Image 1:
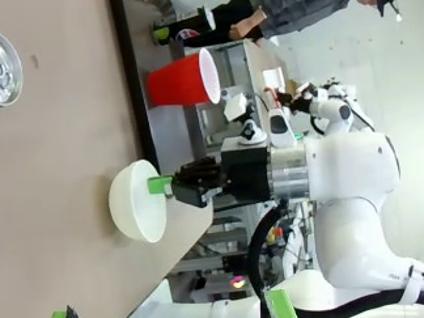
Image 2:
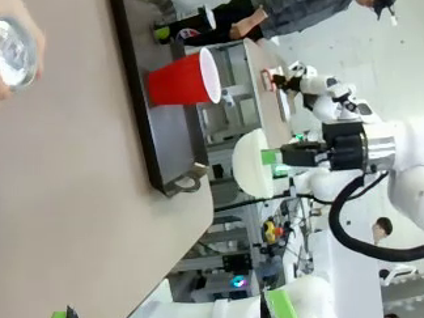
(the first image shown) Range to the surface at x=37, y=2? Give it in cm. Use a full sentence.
The distance between the lens and the surface at x=37, y=2 is 53.5 centimetres.

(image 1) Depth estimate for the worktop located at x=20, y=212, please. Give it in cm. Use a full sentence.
Along the camera's viewing axis, the worktop located at x=20, y=212 is 45.0 centimetres out.

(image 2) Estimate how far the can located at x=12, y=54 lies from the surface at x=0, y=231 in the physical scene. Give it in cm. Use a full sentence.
The distance from the surface at x=0, y=231 to the can located at x=12, y=54 is 20.7 centimetres.

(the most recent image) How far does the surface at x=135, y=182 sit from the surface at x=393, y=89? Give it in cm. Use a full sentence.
The straight-line distance between the surface at x=393, y=89 and the surface at x=135, y=182 is 389.8 centimetres.

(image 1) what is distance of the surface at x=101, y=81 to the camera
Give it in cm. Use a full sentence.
Seen from the camera, the surface at x=101, y=81 lies at a depth of 66.9 centimetres.

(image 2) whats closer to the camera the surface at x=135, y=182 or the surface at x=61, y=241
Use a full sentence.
Of the surface at x=135, y=182 and the surface at x=61, y=241, nearest the camera position is the surface at x=61, y=241.

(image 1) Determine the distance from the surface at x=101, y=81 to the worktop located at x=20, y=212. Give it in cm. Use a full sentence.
The real-world distance between the surface at x=101, y=81 and the worktop located at x=20, y=212 is approximately 27.8 centimetres.

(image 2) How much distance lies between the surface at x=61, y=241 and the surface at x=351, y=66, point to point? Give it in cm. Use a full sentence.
The straight-line distance between the surface at x=61, y=241 and the surface at x=351, y=66 is 403.3 centimetres.

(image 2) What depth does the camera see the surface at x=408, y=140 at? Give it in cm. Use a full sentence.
The surface at x=408, y=140 has a depth from the camera of 76.8 centimetres.

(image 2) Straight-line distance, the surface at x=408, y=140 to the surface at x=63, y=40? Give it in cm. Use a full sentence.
The distance from the surface at x=408, y=140 to the surface at x=63, y=40 is 57.5 centimetres.

